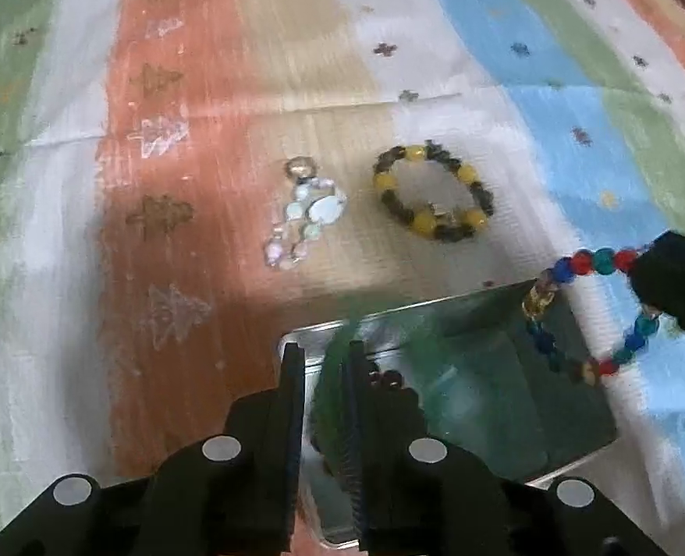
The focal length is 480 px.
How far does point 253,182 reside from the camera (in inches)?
11.77

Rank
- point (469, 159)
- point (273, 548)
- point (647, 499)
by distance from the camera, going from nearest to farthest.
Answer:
point (273, 548)
point (647, 499)
point (469, 159)

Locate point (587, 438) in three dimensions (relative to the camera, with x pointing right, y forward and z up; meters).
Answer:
(0.116, 0.199, -0.078)

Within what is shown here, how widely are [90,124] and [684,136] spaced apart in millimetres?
547

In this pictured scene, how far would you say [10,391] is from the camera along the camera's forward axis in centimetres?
21.6

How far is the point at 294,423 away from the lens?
0.089 m

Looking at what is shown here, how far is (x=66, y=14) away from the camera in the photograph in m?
0.357

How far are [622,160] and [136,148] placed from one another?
38.7cm

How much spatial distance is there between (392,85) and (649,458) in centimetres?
32.5

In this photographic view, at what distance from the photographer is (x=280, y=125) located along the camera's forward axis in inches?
12.73

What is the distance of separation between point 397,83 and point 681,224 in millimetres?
271

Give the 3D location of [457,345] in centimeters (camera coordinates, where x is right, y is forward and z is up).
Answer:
(6.2, 25.2, -3.7)

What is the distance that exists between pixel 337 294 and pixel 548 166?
0.195 metres

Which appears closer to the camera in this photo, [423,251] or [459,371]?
[459,371]

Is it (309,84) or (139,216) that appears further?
(309,84)

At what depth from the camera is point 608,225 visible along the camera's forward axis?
1.049 feet

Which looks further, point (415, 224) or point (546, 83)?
point (546, 83)

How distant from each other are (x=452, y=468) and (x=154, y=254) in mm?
234

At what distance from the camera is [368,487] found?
0.074 meters

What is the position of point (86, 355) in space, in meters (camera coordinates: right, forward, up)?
(-0.137, 0.232, -0.044)

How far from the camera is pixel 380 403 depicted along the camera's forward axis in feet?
0.321

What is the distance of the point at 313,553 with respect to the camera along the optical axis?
206 millimetres

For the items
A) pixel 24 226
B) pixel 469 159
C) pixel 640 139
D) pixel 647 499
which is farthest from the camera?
pixel 640 139
